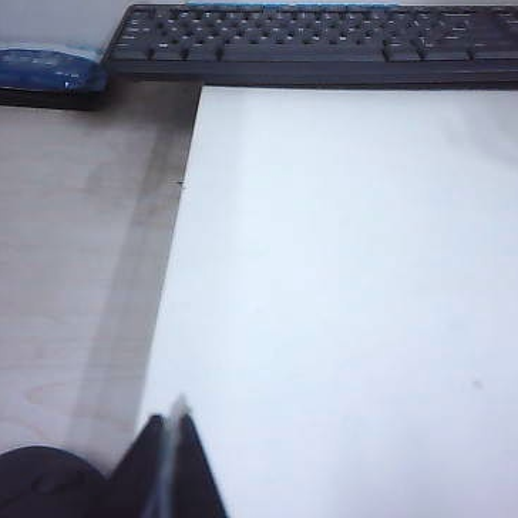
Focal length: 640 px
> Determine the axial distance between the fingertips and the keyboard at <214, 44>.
38 centimeters
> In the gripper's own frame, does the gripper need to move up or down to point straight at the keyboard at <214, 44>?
down
